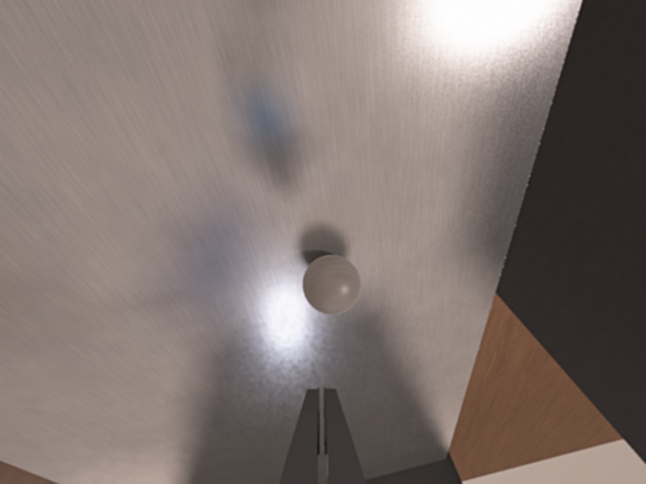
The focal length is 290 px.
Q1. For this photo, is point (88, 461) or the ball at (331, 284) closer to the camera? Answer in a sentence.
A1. Of the two, point (88, 461) and the ball at (331, 284), the one nearest the camera is the ball at (331, 284).

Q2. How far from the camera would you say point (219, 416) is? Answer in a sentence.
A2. Looking through the camera, point (219, 416) is about 34.1cm away.

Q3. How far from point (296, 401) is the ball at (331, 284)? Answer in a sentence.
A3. The ball at (331, 284) and point (296, 401) are 23.1cm apart.

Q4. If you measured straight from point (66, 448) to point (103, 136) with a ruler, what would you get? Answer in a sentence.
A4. Point (103, 136) lies at a distance from point (66, 448) of about 37.7cm.

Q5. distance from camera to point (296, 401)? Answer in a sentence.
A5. From the viewpoint of this photo, point (296, 401) is 35.0cm away.

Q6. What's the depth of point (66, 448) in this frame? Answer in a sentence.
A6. From where the picture was taken, point (66, 448) is about 32.6cm away.

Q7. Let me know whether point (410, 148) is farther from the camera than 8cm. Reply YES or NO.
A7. YES

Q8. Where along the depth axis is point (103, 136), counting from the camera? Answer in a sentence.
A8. The image puts point (103, 136) at a depth of 15.1cm.

